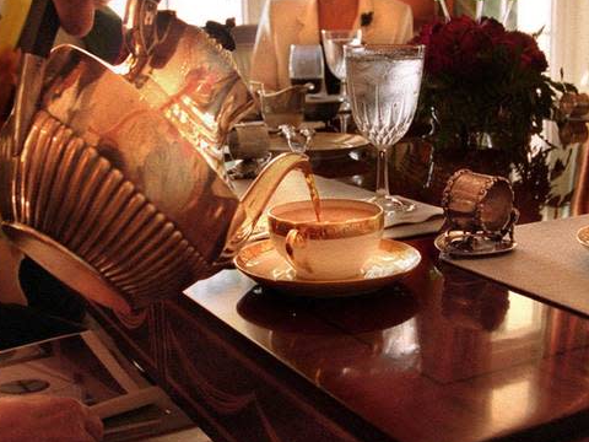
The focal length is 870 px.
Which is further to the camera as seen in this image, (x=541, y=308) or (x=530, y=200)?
(x=530, y=200)

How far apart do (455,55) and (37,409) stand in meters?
1.00

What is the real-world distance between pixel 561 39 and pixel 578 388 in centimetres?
577

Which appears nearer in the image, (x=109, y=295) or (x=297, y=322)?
(x=109, y=295)

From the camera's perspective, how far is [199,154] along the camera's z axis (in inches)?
21.9

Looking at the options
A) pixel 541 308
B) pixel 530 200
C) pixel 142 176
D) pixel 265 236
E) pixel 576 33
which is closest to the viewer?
pixel 142 176

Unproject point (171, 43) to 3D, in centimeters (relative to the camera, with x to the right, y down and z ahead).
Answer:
(-10, -14, 69)

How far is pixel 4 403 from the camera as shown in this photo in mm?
852

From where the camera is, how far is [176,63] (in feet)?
2.27

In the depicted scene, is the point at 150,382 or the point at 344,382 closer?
the point at 344,382

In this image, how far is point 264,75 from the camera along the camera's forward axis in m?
3.18

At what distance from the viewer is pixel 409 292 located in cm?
83

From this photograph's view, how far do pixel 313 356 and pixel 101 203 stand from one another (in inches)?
8.7

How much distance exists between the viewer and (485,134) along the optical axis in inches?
65.4

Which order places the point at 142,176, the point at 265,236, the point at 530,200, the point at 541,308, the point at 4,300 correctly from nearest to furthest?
the point at 142,176
the point at 541,308
the point at 265,236
the point at 530,200
the point at 4,300

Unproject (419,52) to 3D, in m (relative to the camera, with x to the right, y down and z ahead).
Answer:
(0.16, -0.22, 1.11)

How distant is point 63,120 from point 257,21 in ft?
13.3

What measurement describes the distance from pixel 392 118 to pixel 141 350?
0.43 m

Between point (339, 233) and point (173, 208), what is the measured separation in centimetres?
25

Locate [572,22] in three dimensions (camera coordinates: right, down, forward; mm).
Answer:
(1965, -1400, 5949)

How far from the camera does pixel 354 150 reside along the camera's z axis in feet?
5.60

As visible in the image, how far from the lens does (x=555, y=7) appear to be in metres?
5.86

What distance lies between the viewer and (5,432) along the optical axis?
828mm
